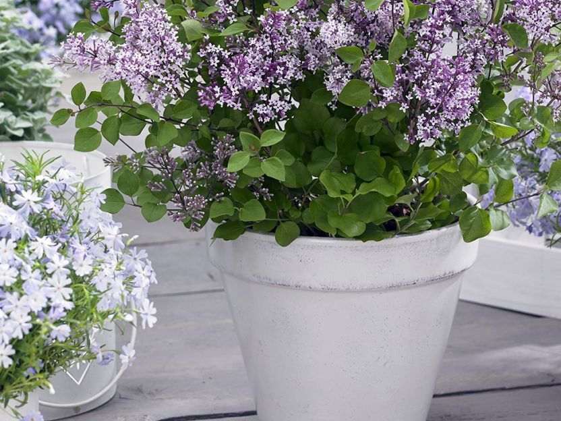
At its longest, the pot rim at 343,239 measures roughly 0.23 m.
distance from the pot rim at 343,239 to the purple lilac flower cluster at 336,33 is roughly 0.21 m
